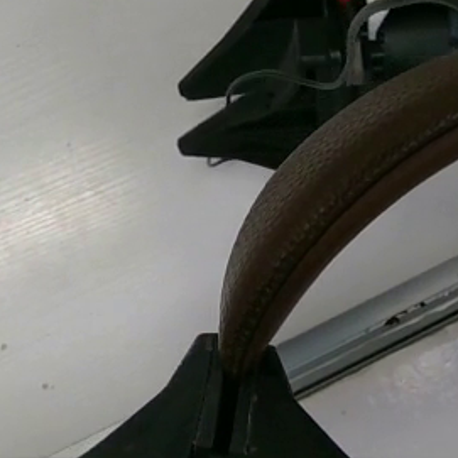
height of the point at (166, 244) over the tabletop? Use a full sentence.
Relative to the tabletop, the height of the point at (166, 244) is 0.0 cm.
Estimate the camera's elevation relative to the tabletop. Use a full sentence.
The lens's height over the tabletop is 46.4 cm.
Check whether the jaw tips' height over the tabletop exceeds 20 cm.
Yes.
